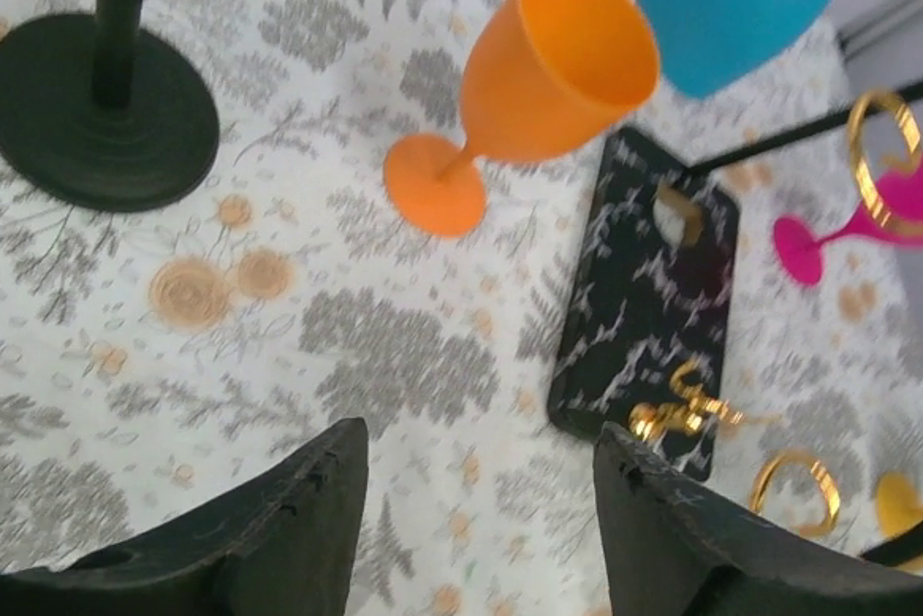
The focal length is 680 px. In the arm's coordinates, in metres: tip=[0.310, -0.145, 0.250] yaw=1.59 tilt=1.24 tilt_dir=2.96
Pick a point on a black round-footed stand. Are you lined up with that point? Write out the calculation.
Black round-footed stand: pixel (98, 110)
Where the gripper would land if lowered straight down: (243, 506)
Offset right in the picture ≈ -0.096 m
Offset up in the picture ≈ 0.188 m
Picture right, in the arm's axes = (cos(yaw), sin(yaw)) = (cos(1.59), sin(1.59)) = (-0.019, 1.000)
Picture up, in the arm's axes = (-sin(yaw), cos(yaw)) = (-1.000, -0.019)
Move = offset right × picture right + offset up × picture up = -0.096 × (-0.019, 1.000) + 0.188 × (-1.000, -0.019) = (-0.186, -0.100) m
Goal = tip + move = (0.310, -0.145) + (-0.186, -0.100) = (0.124, -0.245) m
Distance to move = √((-0.186)² + (-0.100)²) = 0.211 m
Lined up (within 0.02 m)? 0.211 ≥ 0.02, so no
